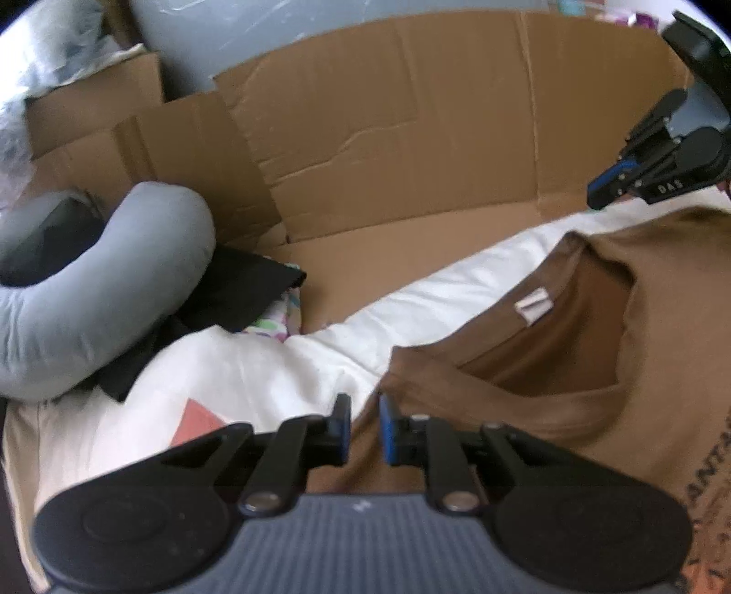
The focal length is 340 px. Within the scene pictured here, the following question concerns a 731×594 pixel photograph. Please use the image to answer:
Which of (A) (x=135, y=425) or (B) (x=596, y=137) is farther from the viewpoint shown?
(B) (x=596, y=137)

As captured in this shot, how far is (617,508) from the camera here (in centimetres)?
4.6

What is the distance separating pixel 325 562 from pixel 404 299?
217 millimetres

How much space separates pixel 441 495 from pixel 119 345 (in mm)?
215

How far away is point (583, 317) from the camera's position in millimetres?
187

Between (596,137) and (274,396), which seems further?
(596,137)

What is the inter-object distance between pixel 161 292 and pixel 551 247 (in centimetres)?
29.1

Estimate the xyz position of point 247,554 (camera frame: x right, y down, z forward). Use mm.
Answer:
(-18, 38, 44)

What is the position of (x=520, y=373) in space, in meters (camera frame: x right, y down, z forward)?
(0.091, 0.029, 0.176)

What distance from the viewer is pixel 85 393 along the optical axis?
7.60 inches

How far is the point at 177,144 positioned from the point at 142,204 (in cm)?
8.6

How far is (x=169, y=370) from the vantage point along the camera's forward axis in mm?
180

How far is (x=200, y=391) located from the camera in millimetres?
176

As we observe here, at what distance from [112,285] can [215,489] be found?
0.605 ft

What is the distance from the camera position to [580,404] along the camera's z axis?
0.156 meters

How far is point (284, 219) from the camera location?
0.357 meters

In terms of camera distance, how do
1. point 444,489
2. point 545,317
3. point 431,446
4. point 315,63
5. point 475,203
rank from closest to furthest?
point 444,489
point 431,446
point 545,317
point 315,63
point 475,203

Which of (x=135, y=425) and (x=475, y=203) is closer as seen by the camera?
(x=135, y=425)

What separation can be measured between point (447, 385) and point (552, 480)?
115mm

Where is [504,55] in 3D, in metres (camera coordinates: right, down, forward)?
(0.129, -0.239, 0.214)

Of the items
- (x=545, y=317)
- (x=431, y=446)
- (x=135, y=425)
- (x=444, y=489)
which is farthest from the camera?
(x=545, y=317)

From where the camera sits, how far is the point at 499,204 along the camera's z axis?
330 mm

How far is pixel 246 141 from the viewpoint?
28.3 centimetres
